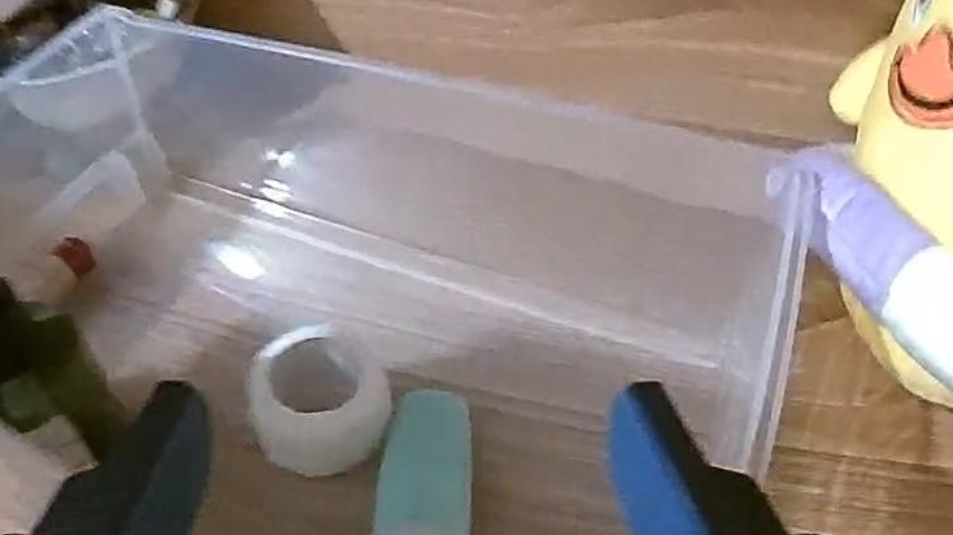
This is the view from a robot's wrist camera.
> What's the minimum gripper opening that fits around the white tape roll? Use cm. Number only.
3.8
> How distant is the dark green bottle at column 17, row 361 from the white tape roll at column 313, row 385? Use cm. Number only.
8.3
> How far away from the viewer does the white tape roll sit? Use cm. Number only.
22.1
